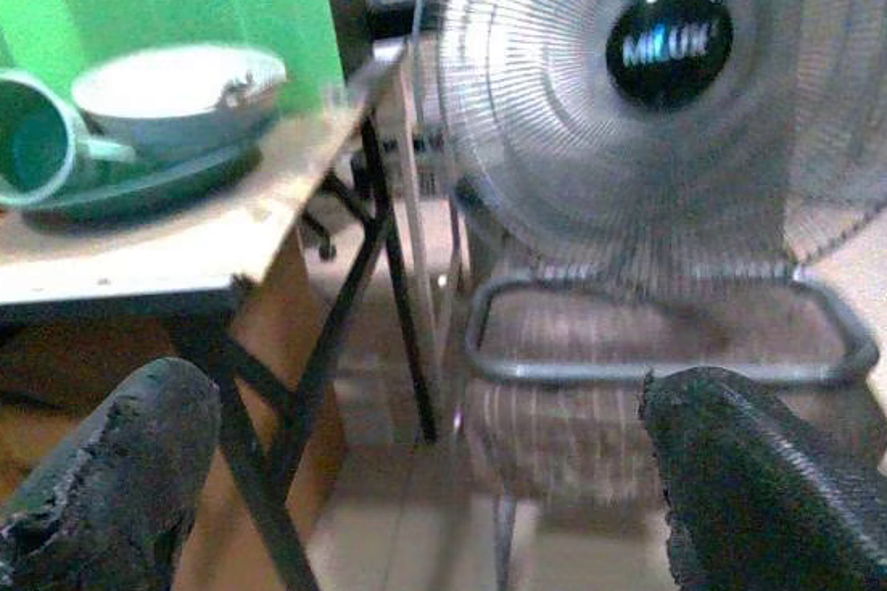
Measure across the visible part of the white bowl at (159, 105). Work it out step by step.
True span ≈ 13.3 cm
Edges: (84, 114), (278, 91)
Span in the image = √((278 − 84)² + (114 − 91)²) = 195 px
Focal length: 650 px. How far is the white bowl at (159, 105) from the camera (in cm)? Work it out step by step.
Distance = focal length × true span ÷ span in the image = 650 × 13.3 ÷ 195 = 44.3 cm
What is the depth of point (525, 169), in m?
0.616
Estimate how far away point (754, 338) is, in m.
0.636
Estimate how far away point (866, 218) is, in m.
0.562
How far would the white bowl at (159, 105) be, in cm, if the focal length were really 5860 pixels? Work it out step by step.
Distance = focal length × true span ÷ span in the image = 5860 × 13.3 ÷ 195 = 399.7 cm
